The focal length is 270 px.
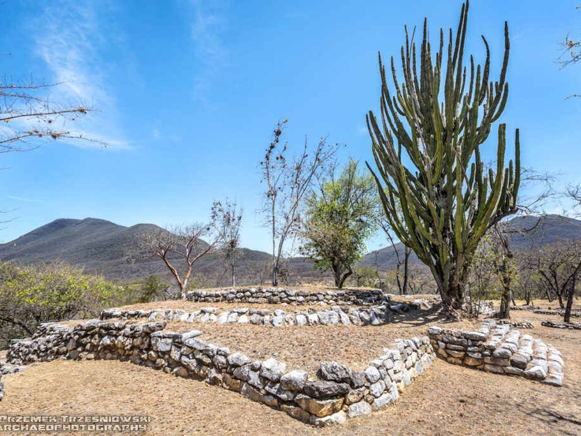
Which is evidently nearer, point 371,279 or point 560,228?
point 371,279

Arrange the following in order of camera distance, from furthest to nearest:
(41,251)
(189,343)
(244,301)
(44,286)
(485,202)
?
(41,251), (44,286), (244,301), (485,202), (189,343)

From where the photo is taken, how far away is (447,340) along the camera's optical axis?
243 inches

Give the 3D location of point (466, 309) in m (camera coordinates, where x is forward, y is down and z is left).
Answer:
(8.11, 2.79, -5.40)

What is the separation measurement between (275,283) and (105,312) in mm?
5910

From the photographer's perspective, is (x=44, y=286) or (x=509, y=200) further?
(x=44, y=286)

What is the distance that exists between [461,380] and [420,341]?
1.00 m

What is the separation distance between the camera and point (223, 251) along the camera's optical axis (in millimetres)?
16180

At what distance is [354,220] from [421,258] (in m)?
6.57

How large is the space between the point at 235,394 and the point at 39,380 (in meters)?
4.76

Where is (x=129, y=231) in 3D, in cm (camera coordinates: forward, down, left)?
(3895, 187, 2198)

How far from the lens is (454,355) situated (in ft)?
19.8

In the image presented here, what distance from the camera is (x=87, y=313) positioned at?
12869 mm

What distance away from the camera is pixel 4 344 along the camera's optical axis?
12.1 m

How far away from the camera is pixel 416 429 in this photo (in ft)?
11.4

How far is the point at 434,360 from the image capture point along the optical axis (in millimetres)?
5995

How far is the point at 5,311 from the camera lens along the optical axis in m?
10.9

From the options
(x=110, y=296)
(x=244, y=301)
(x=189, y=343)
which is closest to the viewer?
(x=189, y=343)

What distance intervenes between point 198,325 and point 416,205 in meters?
6.89

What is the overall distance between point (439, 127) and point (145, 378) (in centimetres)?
896

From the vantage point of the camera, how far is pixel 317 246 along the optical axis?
13204mm

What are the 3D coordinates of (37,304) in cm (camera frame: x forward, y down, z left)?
(1156, 346, 1009)

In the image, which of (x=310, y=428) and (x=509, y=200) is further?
(x=509, y=200)
